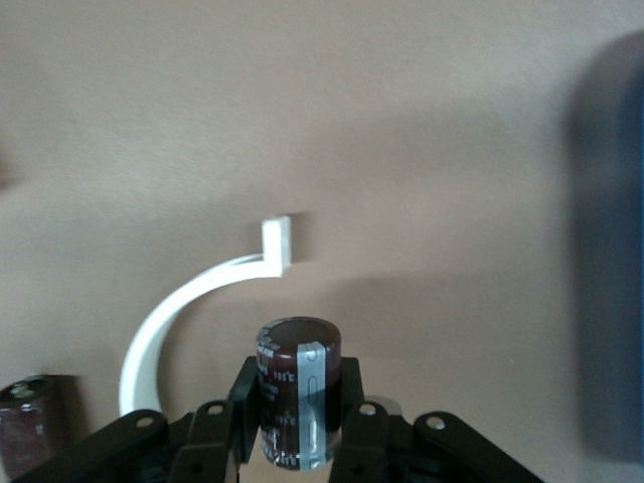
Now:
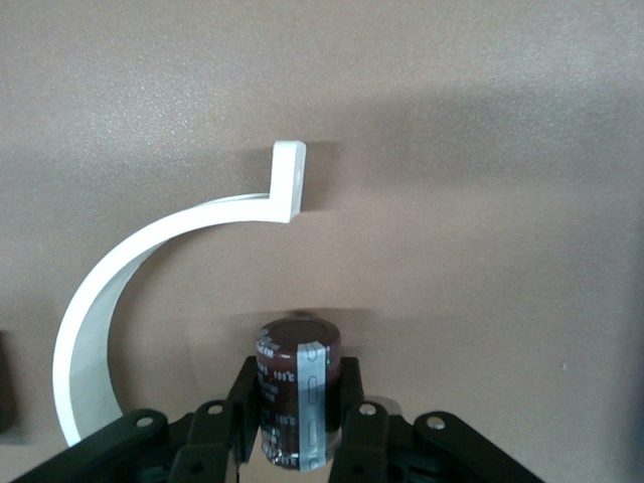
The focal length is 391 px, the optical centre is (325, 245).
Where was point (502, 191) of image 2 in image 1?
[439, 233]
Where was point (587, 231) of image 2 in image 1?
[509, 256]
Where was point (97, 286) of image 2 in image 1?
[148, 335]
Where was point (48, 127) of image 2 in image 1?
[103, 222]
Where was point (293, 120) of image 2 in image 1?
[277, 199]
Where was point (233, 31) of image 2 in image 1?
[229, 143]
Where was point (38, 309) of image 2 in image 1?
[102, 356]
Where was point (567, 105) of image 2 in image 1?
[476, 166]
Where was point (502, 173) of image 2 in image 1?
[437, 220]
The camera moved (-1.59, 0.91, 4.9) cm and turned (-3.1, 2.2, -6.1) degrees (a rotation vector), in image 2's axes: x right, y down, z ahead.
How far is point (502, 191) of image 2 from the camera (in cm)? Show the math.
In image 1: (439, 233)
Lens distortion: small
Corrected for the turn = (439, 233) rotated by (3.1, -2.2, 6.1) degrees = (425, 223)
Disparity in x = 425 − 502 = -77 px
Pixels from centre = 425 − 325 = 100 px
Depth = (focal length × move right − pixels from centre × move ahead) / disparity = (391 × (-1.59) − 100 × 4.9) / (-77) = (-621.69 − 490) / (-77) = -1111.69 / (-77) = 14.4 cm
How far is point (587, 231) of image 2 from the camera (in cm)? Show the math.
In image 1: (509, 256)
Lens distortion: small
Corrected for the turn = (509, 256) rotated by (3.1, -2.2, 6.1) degrees = (490, 253)
Disparity in x = 490 − 587 = -97 px
Pixels from centre = 490 − 325 = 165 px
Depth = (focal length × move right − pixels from centre × move ahead) / disparity = (391 × (-1.59) − 165 × 4.9) / (-97) = (-621.69 − 808.5) / (-97) = -1430.19 / (-97) = 14.7 cm
